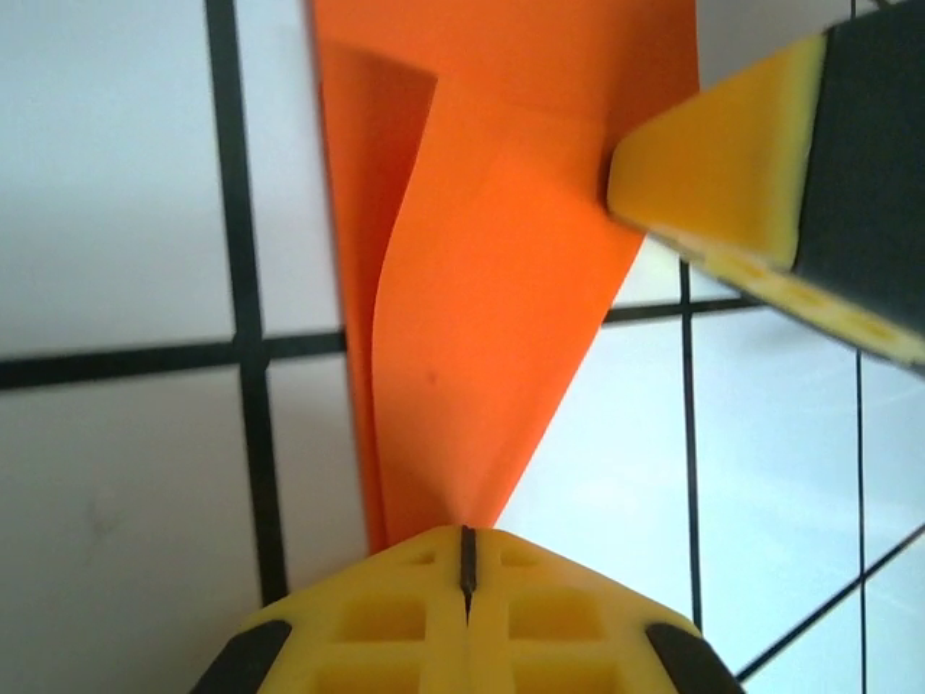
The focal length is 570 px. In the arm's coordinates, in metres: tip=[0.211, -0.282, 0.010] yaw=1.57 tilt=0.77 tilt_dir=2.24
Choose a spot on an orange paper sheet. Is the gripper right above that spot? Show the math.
Orange paper sheet: at (477, 114)
Going straight down, the gripper lands at: (453, 551)
Offset right in the image ≈ 0.004 m
Offset up in the image ≈ 0.075 m
Image right, in the arm's axes = (cos(yaw), sin(yaw)) = (cos(1.57), sin(1.57)) = (0.001, 1.000)
Image up, in the arm's axes = (-sin(yaw), cos(yaw)) = (-1.000, 0.001)
Move = offset right * image right + offset up * image up = 0.004 * (0.001, 1.000) + 0.075 * (-1.000, 0.001) = (-0.075, 0.004) m
New position = tip + move = (0.211, -0.282) + (-0.075, 0.004) = (0.136, -0.278) m
Distance to move = sqrt((-0.075)^2 + 0.004^2) = 0.075 m
Lined up (within 0.02 m)? 0.075 >= 0.02, so no
